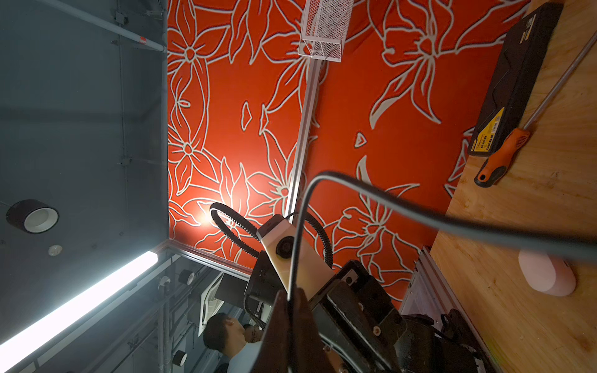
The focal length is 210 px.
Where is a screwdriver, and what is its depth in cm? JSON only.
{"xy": [496, 165], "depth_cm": 37.9}
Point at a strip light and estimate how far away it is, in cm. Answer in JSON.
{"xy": [50, 325], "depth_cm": 50.3}
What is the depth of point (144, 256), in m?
0.744
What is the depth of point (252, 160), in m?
0.709
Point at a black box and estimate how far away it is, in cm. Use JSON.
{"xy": [523, 52], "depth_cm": 37.5}
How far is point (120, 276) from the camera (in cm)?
66.0
